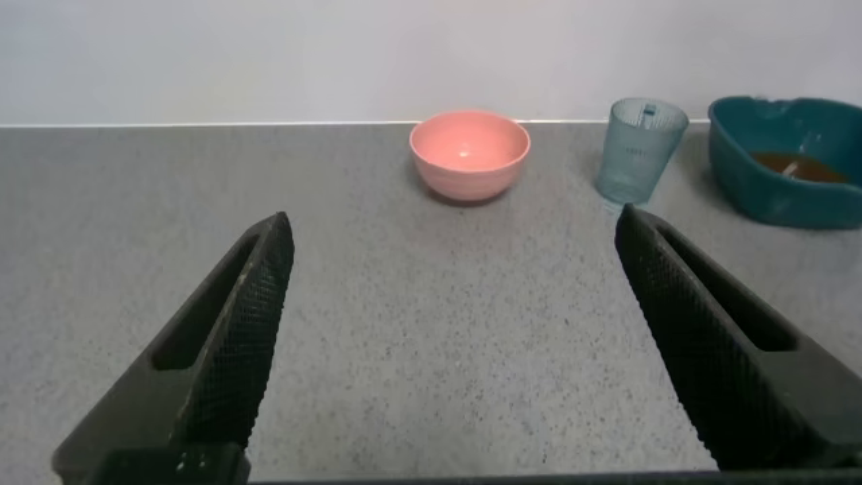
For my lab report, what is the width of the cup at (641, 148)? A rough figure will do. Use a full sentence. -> Side to side, the width of the cup at (641, 148) is about 7 centimetres.
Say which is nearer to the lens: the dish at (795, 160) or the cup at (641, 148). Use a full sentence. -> In the depth comparison of the dish at (795, 160) and the cup at (641, 148), the closer one is the cup.
